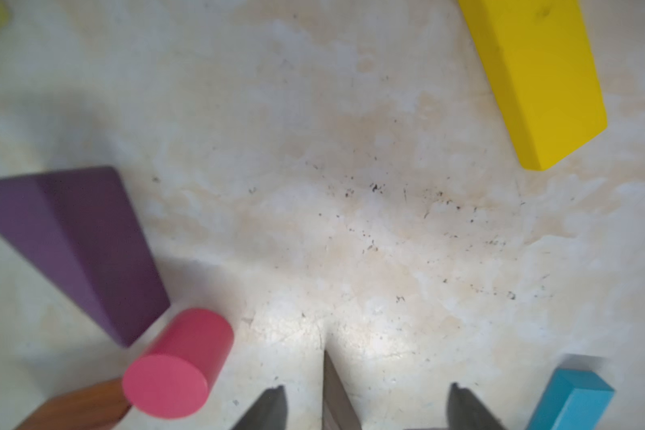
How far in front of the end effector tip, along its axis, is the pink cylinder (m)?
The pink cylinder: 0.006 m.

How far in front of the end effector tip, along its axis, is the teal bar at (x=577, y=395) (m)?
The teal bar: 0.037 m.

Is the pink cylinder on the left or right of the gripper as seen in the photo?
Easy: left.

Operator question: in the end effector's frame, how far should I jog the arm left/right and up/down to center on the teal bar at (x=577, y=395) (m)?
You'd move 0.122 m to the right and 0.051 m down.

